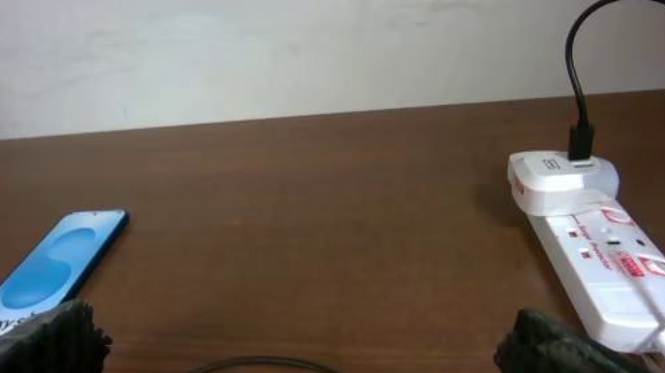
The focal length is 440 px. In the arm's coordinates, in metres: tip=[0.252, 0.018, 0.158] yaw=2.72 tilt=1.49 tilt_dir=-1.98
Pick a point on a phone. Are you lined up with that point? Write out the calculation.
Phone: at (45, 282)
Spot straight below the gripper: below the image
Offset right in the image ≈ -0.245 m
Offset up in the image ≈ 0.205 m
Image right, in the arm's axes = (cos(yaw), sin(yaw)) = (cos(2.72), sin(2.72)) = (-0.912, 0.409)
Image up, in the arm's axes = (-sin(yaw), cos(yaw)) = (-0.409, -0.912)
Move = offset right * image right + offset up * image up = -0.245 * (-0.912, 0.409) + 0.205 * (-0.409, -0.912) = (0.140, -0.287) m
Target = tip + move = (0.252, 0.018) + (0.140, -0.287) = (0.392, -0.269) m
Distance to move = sqrt(0.140^2 + (-0.287)^2) = 0.319 m
Lined up (within 0.02 m)? 0.319 >= 0.02, so no
